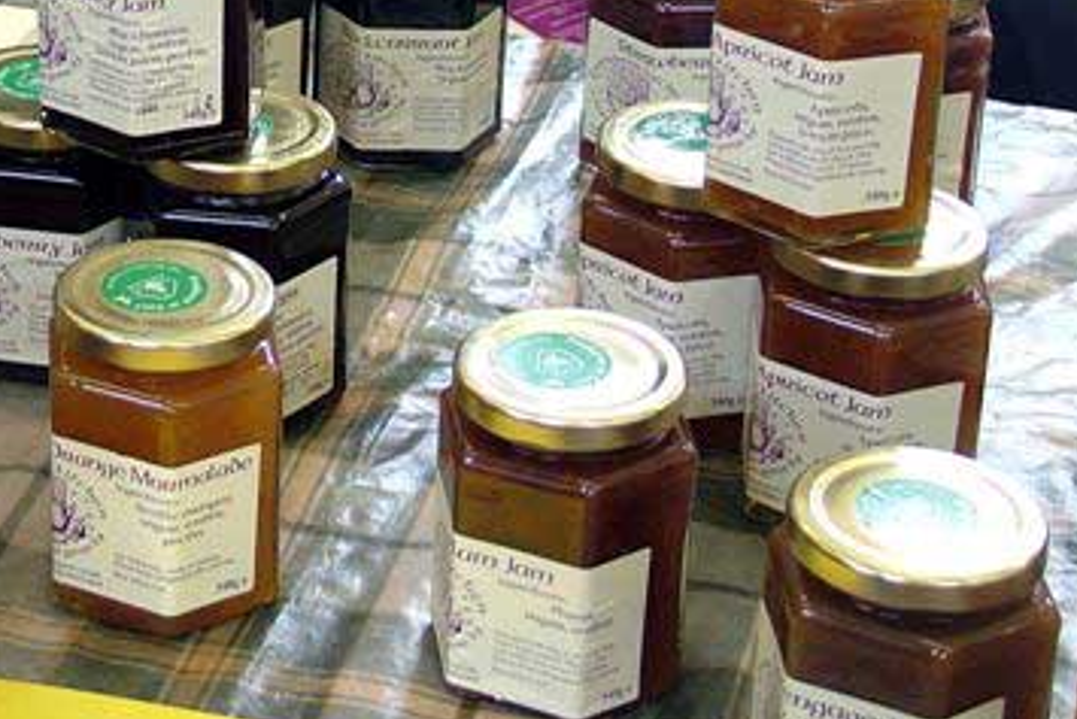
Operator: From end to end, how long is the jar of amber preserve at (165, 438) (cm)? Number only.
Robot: 11.0
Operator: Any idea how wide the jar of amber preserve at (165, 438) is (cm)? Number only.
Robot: 6.4
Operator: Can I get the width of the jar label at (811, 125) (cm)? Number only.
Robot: 5.9
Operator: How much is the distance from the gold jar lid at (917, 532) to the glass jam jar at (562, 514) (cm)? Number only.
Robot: 9.7
